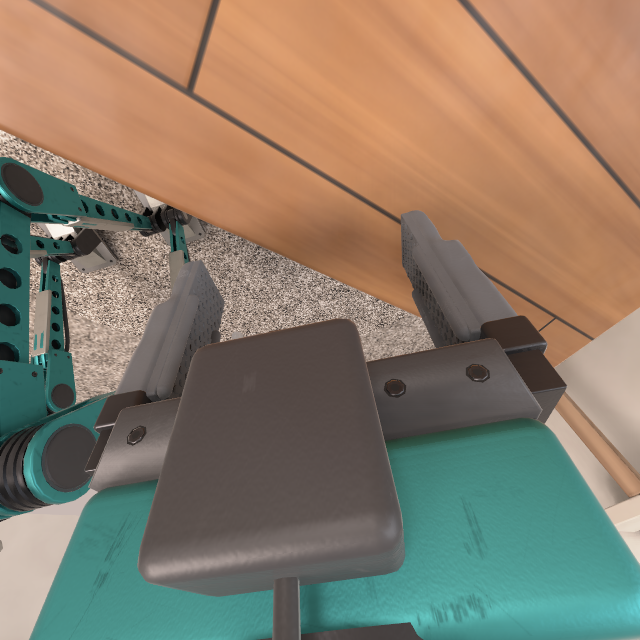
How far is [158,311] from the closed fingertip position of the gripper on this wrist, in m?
0.07

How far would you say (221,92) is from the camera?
0.13 meters

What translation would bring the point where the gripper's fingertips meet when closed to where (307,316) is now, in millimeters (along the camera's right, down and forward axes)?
(-41, 16, 1048)

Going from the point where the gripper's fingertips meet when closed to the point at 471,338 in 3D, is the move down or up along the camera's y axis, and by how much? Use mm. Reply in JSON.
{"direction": "down", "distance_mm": 34}

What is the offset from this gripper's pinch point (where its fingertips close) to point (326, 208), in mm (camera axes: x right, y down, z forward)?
(11, -30, 10)

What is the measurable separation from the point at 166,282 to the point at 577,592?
44.42 inches

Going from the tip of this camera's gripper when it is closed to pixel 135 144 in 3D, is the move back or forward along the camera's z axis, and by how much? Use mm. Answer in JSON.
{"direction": "back", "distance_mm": 21}

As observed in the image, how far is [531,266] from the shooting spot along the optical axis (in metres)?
0.21

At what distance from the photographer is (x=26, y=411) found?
1.164 ft

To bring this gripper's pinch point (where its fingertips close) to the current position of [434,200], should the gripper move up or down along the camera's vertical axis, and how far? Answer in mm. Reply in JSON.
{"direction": "up", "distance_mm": 36}

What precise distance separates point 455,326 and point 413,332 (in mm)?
1307

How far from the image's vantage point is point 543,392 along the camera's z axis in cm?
7.2

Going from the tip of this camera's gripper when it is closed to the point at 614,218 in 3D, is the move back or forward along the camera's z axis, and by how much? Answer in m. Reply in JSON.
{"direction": "forward", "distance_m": 0.040}

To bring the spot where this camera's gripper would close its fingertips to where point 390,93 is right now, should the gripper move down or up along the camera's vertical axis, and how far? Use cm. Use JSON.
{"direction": "up", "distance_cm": 6.9}

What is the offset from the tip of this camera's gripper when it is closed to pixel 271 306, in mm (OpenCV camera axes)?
(-170, -20, 992)

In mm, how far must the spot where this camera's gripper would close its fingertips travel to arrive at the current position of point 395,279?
72

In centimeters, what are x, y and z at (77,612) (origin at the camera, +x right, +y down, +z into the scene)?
(-3.9, 4.8, 5.1)

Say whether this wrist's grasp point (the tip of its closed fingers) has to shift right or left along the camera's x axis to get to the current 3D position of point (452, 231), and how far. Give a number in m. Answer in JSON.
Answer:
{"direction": "right", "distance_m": 0.085}

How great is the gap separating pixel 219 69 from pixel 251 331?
1.12 m

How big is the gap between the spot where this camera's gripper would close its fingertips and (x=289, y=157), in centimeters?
4.8
